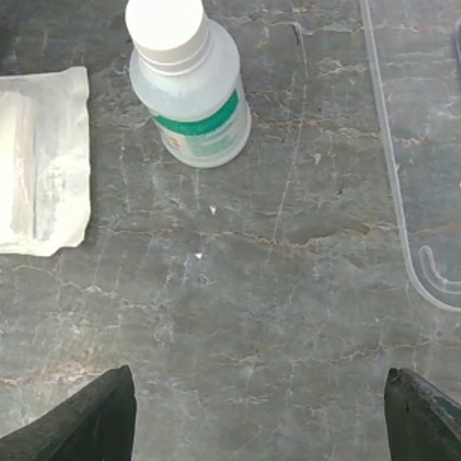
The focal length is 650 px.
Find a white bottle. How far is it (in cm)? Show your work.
Location: (186, 61)
Endpoints: (140, 98), (235, 45)
Size in the image = sqrt((235 - 140)**2 + (98 - 45)**2) = 109 px
Physical size ~ 4.4 cm
Distance from the camera = focal length * physical size / size in the image = 650 * 4.4 / 109 = 26.2 cm
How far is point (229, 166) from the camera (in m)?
0.327
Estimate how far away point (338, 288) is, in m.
0.314
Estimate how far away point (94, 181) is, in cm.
33.0
